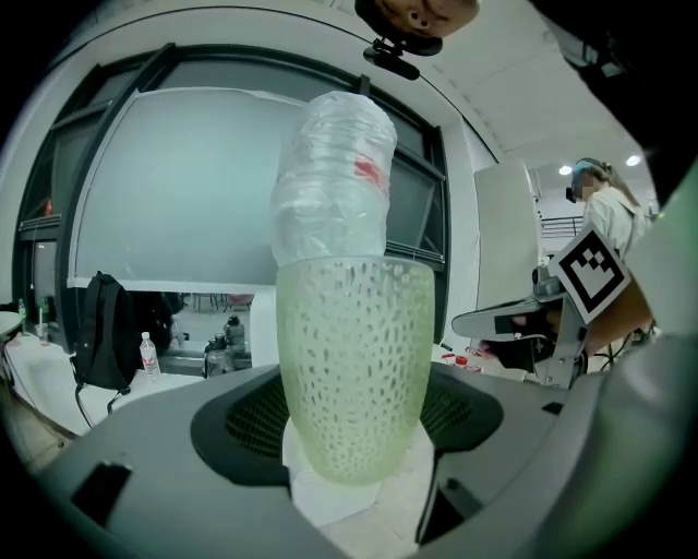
**Question:** Estimate how far from the lens the spot at pixel x=433, y=257 is. Give it in cm. Answer in JSON.
**Answer:** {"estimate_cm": 118.8}

**Question:** Work out how far the spot at pixel x=404, y=239 is from the camera's viewpoint. Give it in cm. Answer in JSON.
**Answer:** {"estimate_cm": 130.1}

**Question:** closer to camera: the spot at pixel x=262, y=287 or the spot at pixel x=450, y=256? Answer in JSON.
**Answer:** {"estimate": "spot at pixel x=262, y=287"}

**Question:** Measure the straight-line distance from the spot at pixel x=363, y=230 to the spot at pixel x=433, y=257. Give it in cm. Answer in JSON.
**Answer:** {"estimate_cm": 110.9}

**Question:** The spot at pixel x=450, y=256 from the spot at pixel x=344, y=237, distance in cm? Answer in JSON.
**Answer:** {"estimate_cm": 131.6}

**Question:** Guess how far the spot at pixel x=344, y=237 is from the lens. Give it in cm. Answer in JSON.
**Answer:** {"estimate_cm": 25.0}

**Question:** For the log: distance between the spot at pixel x=262, y=287 and the spot at pixel x=404, y=239 in cm? Answer in JSON.
**Answer:** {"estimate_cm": 109.8}

